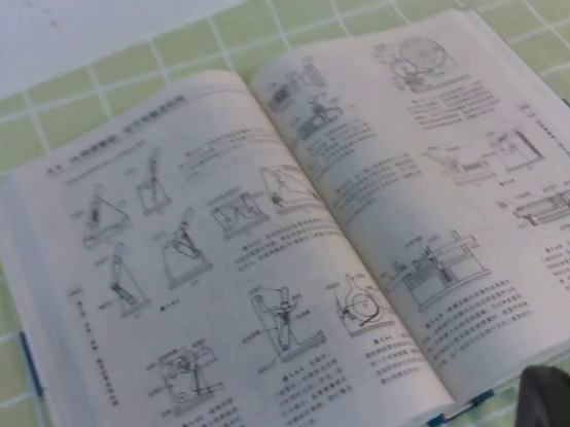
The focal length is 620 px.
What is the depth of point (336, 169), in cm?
39.6
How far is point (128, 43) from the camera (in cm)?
46.6
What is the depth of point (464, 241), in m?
0.36
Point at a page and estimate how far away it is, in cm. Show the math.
Location: (243, 355)
Edges: (77, 375), (340, 233)
Apparent size = sqrt((340 - 77)^2 + (375 - 233)^2) = 299 px
Physical size ≈ 16.6 cm
Depth = focal length * physical size / apparent size = 620 * 16.6 / 299 = 34.4 cm
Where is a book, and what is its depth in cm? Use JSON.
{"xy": [271, 273], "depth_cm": 34.3}
